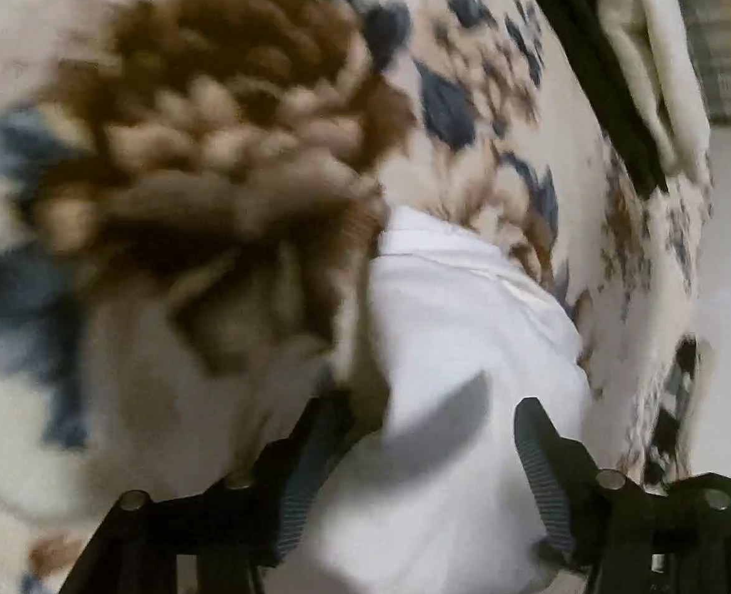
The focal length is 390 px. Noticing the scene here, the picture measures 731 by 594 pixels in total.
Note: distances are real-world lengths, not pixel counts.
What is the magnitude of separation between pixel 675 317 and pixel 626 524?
2.129ft

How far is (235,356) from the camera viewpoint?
0.13 meters

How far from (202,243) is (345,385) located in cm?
7.9

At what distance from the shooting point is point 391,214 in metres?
0.16

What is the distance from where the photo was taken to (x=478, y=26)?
188 millimetres

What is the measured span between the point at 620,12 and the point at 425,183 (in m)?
0.27

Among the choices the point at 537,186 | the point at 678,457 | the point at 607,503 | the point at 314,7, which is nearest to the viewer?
the point at 607,503

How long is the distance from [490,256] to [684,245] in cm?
57.8

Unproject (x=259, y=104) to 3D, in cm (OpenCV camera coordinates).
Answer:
(-4.0, -6.9, 12.3)

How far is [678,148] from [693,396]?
0.51 metres

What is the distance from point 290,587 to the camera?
0.417 feet

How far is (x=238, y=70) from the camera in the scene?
0.12m

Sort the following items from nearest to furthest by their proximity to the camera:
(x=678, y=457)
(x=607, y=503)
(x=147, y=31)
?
(x=607, y=503) < (x=147, y=31) < (x=678, y=457)

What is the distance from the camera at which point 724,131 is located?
2.862 ft

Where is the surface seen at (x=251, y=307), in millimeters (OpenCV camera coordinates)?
(-40, 4, 129)

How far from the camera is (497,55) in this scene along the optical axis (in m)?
0.20

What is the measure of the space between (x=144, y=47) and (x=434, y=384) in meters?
0.17

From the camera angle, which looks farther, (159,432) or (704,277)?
(704,277)

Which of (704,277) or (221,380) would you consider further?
(704,277)

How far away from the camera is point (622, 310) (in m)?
0.35

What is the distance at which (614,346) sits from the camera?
0.34 meters

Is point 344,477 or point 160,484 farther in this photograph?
point 344,477

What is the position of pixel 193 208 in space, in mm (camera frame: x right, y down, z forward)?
(-57, -28, 114)
